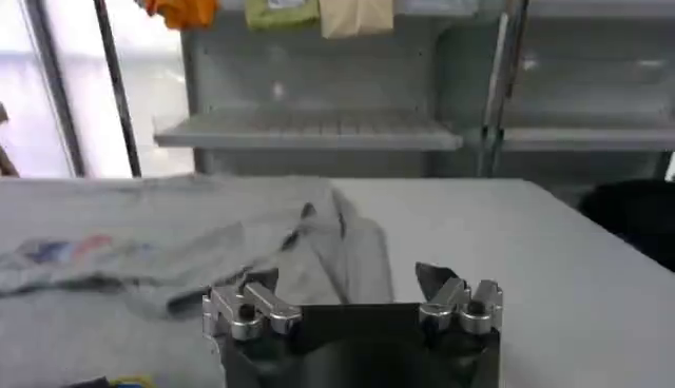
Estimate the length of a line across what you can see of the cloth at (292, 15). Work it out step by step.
Physical span ~ 18.7 cm
Edges: (246, 15), (319, 15)
Apparent span = 319 - 246 = 73 px
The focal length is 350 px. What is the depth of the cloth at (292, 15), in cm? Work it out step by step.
Depth = focal length * physical span / apparent span = 350 * 18.7 / 73 = 89.7 cm
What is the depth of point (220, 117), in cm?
120.8
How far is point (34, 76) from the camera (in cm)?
154.2
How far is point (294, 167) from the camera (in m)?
1.409
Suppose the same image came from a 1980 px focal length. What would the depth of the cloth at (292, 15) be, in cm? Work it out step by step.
Depth = focal length * physical span / apparent span = 1980 * 18.7 / 73 = 507.2 cm
